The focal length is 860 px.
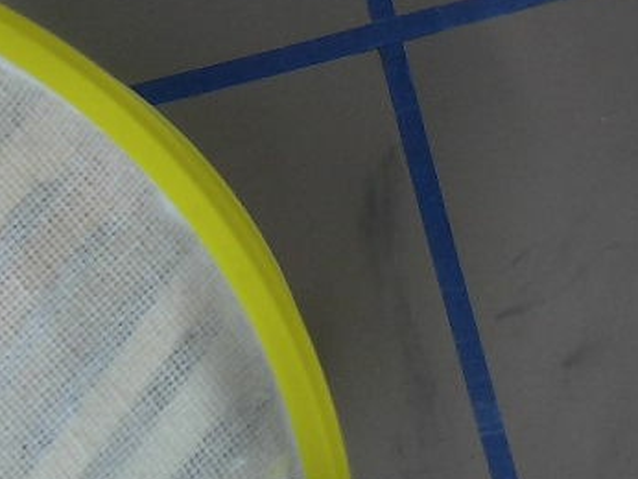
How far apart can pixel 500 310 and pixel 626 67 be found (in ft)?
0.35

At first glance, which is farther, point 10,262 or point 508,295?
point 508,295

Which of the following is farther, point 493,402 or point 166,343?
point 493,402

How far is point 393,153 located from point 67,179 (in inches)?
7.70

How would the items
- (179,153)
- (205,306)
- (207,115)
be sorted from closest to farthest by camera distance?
1. (179,153)
2. (205,306)
3. (207,115)

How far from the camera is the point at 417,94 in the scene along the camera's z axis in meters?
0.34

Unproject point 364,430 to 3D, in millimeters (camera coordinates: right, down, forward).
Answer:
(17, 74, 336)

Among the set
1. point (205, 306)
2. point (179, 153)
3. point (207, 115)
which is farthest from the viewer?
point (207, 115)

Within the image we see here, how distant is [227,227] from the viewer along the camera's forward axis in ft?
0.45

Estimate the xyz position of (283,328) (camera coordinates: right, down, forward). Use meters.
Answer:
(-0.006, 0.014, 0.138)

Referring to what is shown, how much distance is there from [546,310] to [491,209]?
0.04 m

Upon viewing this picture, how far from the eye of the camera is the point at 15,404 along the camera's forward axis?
0.17 meters

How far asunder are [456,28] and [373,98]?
0.141 feet

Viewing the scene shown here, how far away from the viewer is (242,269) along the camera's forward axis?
5.39 inches

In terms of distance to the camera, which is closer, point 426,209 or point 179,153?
point 179,153

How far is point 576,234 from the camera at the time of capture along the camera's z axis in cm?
34.2

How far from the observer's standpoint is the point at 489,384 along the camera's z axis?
0.34 m

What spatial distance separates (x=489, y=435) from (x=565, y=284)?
6.6cm

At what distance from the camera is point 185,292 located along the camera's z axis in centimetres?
16.1

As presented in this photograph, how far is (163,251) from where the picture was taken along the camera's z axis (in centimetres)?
16.0

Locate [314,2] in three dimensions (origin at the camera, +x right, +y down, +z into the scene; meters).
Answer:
(-0.002, -0.093, 0.336)

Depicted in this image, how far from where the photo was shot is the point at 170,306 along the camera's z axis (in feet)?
0.53

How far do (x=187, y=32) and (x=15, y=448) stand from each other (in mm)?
208
